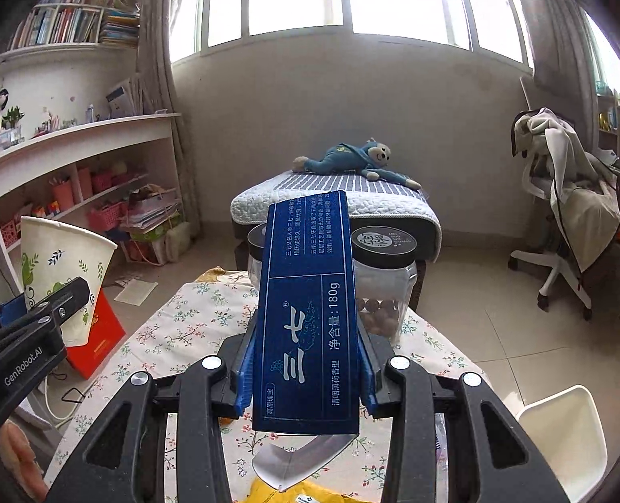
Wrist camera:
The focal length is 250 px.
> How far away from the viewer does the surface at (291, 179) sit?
Approximately 817mm.
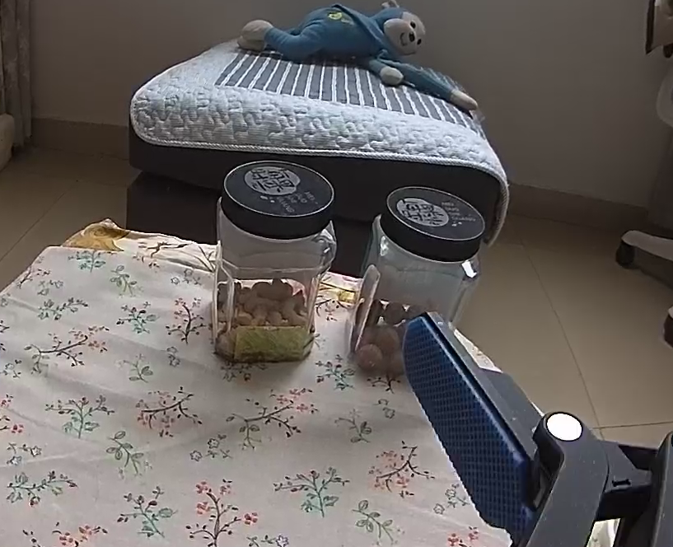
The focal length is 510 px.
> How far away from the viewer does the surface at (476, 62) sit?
Approximately 1195mm.
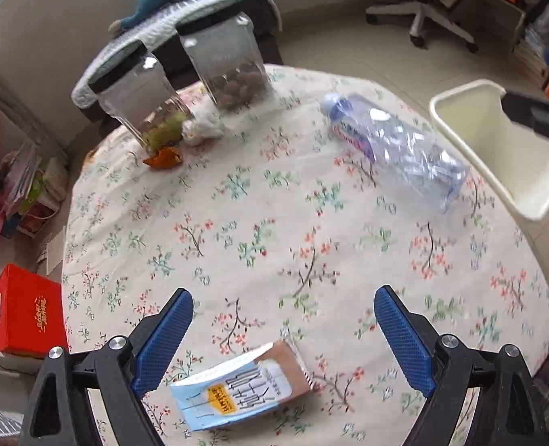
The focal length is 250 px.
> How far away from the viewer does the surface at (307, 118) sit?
Approximately 304mm.
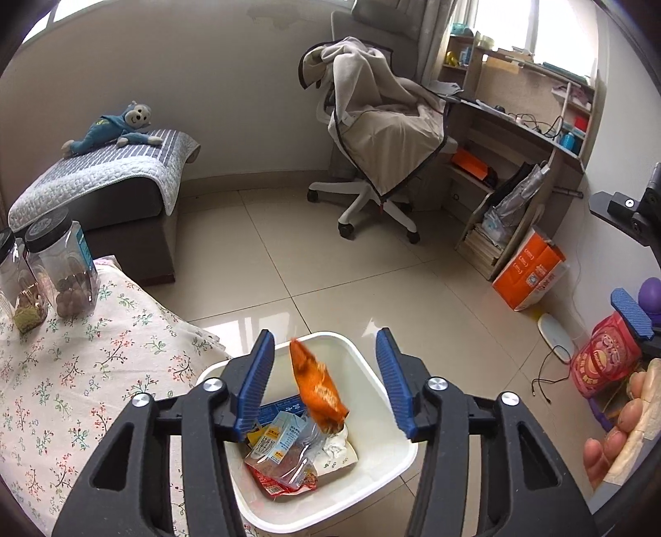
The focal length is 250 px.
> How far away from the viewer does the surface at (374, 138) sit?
Approximately 711mm.
